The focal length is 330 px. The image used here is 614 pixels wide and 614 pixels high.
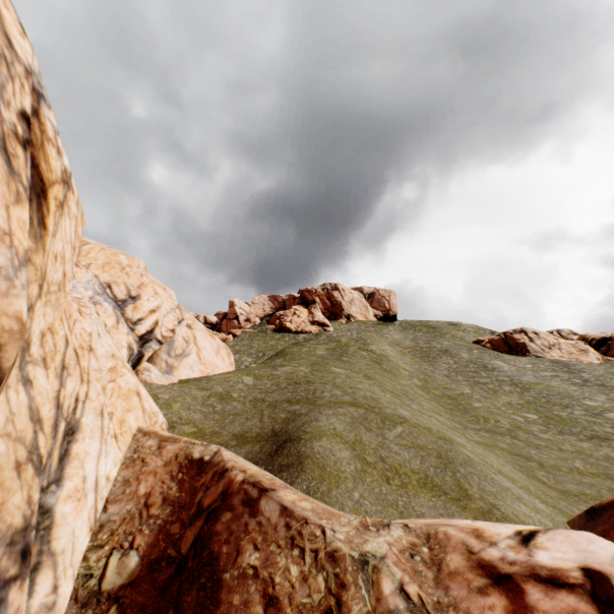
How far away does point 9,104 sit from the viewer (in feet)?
13.5

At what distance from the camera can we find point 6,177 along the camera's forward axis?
12.4 feet

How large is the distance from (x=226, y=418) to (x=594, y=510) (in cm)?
1315

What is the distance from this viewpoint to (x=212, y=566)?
5909 mm

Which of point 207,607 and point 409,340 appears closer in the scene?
point 207,607

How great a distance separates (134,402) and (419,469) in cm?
983

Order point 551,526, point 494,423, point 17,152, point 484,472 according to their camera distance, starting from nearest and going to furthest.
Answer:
point 17,152, point 551,526, point 484,472, point 494,423

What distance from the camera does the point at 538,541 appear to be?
5.63m

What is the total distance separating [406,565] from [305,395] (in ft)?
35.9

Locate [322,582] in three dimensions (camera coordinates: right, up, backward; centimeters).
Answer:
(26, -455, -541)

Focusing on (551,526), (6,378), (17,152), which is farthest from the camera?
(551,526)

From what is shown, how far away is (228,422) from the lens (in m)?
14.5

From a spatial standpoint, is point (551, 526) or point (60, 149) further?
point (551, 526)

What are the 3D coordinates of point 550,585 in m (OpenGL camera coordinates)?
(3.50, -4.00, -4.75)

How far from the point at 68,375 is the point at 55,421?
41.8 inches

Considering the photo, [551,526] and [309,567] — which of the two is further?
[551,526]

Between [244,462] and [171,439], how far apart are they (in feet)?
10.5

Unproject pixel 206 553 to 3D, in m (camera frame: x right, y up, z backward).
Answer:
(-1.87, -4.62, -6.13)

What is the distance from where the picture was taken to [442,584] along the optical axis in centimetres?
537

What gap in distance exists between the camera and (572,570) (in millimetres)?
4852

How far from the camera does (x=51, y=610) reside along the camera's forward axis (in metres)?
6.05

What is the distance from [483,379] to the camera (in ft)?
111

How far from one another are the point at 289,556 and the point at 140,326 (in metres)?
15.0
